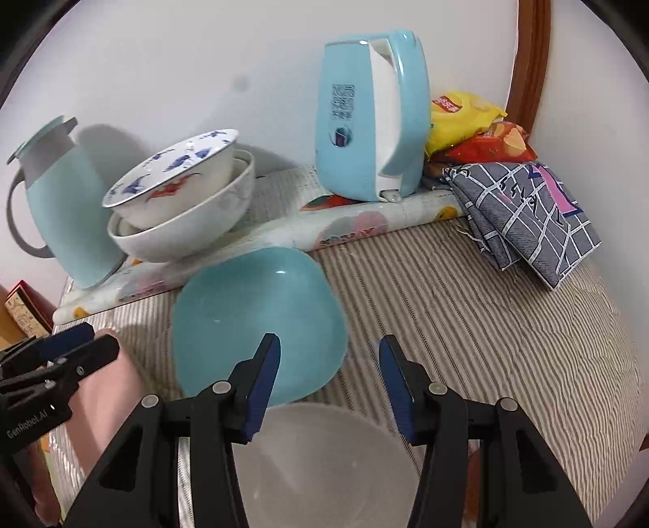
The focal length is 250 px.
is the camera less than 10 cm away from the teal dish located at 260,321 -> No.
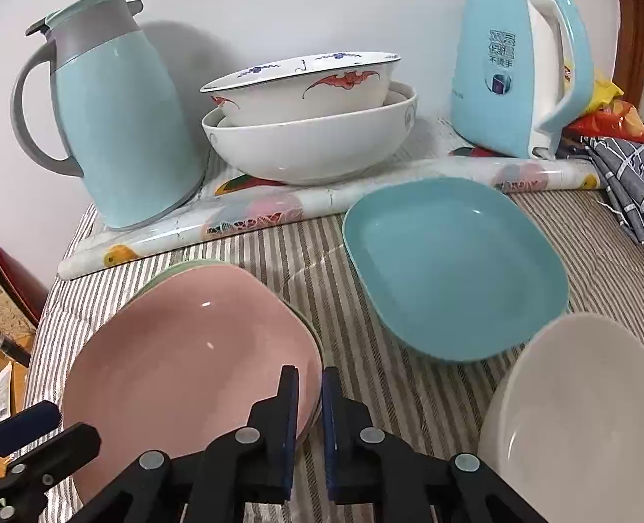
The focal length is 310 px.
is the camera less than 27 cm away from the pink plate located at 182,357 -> Yes.
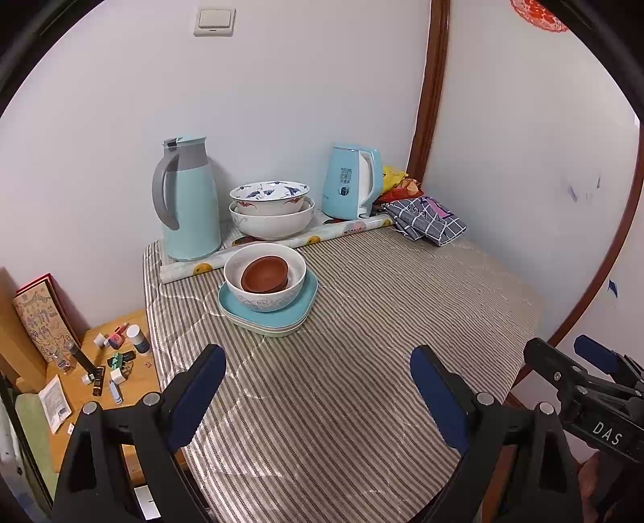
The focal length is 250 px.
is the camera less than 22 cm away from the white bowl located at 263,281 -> No.
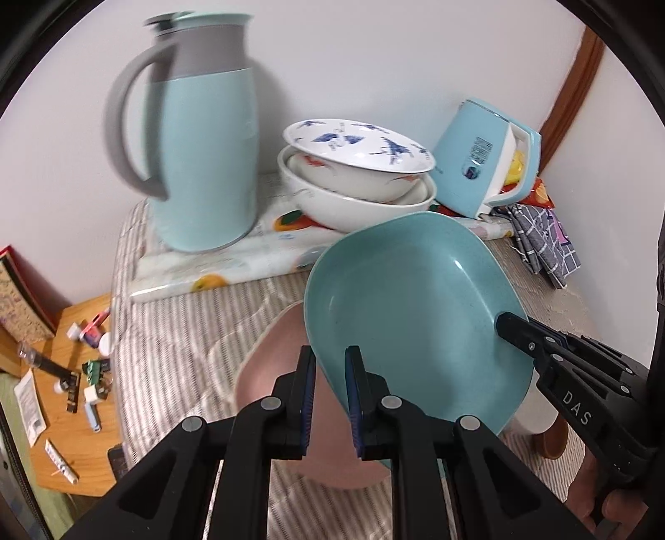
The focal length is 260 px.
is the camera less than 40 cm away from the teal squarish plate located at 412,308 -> Yes.
